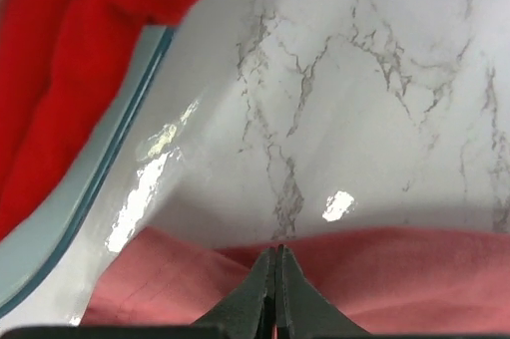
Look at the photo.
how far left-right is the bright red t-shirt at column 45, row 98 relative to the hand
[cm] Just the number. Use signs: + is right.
-3.8
